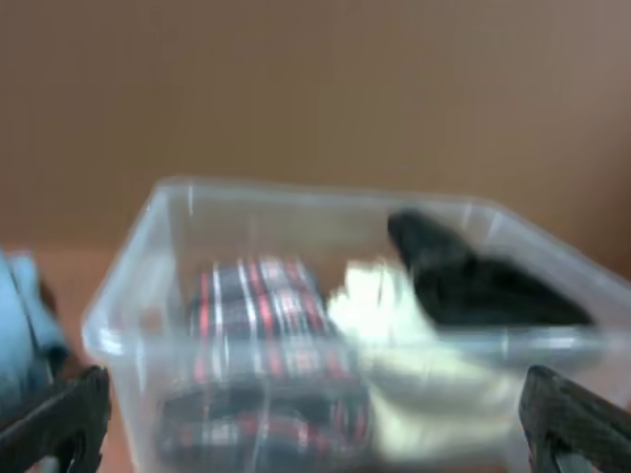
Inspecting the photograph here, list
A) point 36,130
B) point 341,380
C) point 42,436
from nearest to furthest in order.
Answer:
1. point 42,436
2. point 341,380
3. point 36,130

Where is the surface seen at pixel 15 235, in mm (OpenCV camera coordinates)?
(-400, -1, 567)

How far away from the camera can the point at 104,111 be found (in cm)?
52.5

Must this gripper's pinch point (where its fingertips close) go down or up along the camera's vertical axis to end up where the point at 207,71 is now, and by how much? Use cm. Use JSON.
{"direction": "up", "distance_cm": 23.8}

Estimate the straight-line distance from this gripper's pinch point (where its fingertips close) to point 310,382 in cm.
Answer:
15.5

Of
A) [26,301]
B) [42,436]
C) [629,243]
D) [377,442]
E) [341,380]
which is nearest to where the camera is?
[42,436]

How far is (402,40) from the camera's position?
55.5cm

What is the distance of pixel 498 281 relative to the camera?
348 millimetres

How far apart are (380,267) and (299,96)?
0.262 m

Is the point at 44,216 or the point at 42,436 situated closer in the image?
the point at 42,436

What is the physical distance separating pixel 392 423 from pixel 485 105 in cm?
50.3

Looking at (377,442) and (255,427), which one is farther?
(377,442)

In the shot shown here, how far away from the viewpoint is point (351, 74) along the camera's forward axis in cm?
56.2

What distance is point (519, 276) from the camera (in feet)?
1.144

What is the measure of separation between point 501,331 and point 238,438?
202mm

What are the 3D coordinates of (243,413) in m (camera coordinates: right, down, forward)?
(-0.041, 0.102, 0.245)

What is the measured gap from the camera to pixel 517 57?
59.3 cm

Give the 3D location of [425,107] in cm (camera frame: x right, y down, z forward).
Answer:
(15.5, -18.3, 60.2)

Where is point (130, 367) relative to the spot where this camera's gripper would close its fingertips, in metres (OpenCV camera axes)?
(-0.094, 0.033, 0.122)

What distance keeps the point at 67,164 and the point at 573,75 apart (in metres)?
0.717

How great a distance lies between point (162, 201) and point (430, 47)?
403 millimetres

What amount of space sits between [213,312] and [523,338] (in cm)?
24.7

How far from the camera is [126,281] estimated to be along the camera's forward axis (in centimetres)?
27.0

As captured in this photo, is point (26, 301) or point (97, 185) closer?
point (26, 301)

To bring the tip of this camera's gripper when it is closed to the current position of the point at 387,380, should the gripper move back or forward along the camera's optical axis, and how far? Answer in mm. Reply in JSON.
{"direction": "forward", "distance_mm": 158}

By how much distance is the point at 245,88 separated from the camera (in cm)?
54.5

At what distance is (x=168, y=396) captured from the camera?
23.2 cm
